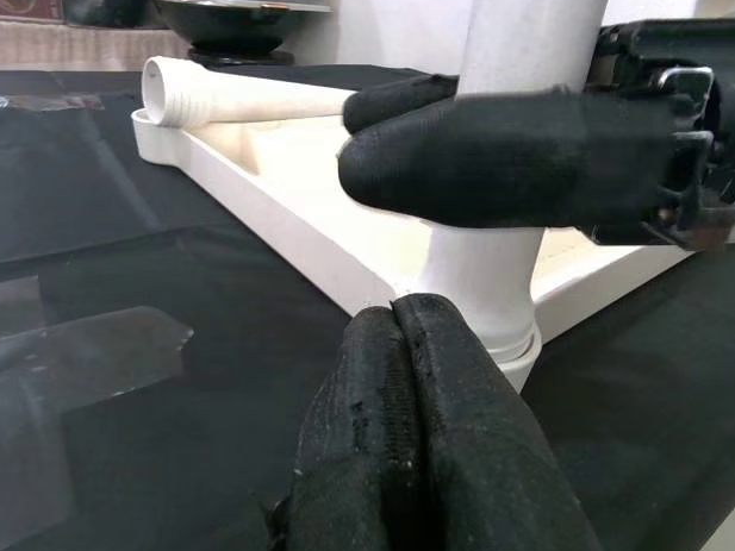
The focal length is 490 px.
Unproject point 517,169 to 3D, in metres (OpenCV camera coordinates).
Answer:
(0.026, -0.018, 0.084)

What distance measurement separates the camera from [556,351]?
9.29 inches

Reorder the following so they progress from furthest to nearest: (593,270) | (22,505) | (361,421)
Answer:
(593,270) → (22,505) → (361,421)

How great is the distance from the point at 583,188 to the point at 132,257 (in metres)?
0.246

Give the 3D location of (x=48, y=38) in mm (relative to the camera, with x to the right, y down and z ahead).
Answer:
(-741, -551, 1111)

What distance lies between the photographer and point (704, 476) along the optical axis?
185 mm

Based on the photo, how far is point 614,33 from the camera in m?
0.112

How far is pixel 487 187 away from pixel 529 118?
0.045ft

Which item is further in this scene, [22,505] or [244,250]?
[244,250]

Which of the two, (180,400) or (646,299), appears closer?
(180,400)

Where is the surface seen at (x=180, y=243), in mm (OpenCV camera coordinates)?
(-110, -19, 285)

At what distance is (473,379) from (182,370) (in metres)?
0.159

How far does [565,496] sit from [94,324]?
0.214m

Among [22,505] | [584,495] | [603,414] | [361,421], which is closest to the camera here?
[361,421]

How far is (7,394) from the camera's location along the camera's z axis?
0.176 meters

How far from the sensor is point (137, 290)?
0.239m

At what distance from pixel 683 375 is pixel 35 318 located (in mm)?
302

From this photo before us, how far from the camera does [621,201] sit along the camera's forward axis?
0.291ft

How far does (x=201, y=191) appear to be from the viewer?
1.161 feet

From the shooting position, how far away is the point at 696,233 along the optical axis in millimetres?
92

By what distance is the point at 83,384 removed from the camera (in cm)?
18.3

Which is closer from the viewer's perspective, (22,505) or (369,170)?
(369,170)

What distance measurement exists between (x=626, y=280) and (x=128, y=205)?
0.313 metres
